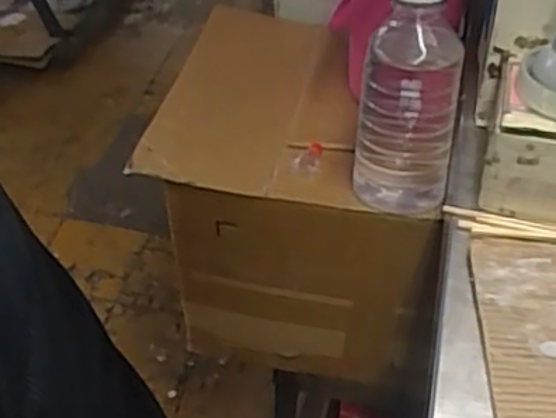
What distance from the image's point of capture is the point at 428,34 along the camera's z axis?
2.241 feet

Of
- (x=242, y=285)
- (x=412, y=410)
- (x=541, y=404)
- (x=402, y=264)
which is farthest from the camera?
(x=412, y=410)

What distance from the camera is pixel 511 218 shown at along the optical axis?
0.635 meters

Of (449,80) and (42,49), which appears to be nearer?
(449,80)

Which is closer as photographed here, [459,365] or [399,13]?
[459,365]

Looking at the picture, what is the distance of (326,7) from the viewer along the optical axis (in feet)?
3.341

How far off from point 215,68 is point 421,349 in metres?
0.423

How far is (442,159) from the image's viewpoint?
764mm

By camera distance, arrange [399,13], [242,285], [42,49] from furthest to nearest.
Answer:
1. [42,49]
2. [242,285]
3. [399,13]

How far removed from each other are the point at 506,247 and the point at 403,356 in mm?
357

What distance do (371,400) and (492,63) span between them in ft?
1.682

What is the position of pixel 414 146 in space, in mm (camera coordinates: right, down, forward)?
(128, -59, 742)

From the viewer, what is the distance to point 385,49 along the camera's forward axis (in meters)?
0.729

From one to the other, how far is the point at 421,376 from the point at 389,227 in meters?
0.260

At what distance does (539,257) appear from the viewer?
1.960ft

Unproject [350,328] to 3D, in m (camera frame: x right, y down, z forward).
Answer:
(0.083, 0.137, 0.905)

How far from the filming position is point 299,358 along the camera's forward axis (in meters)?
0.963

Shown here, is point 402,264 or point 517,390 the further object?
point 402,264

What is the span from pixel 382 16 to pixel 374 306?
1.060 feet

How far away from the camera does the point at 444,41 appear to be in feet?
2.329

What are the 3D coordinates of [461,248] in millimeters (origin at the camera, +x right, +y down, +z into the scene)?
(144, 31, 624)

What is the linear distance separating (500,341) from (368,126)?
10.93 inches

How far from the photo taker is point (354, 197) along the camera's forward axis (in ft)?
2.625
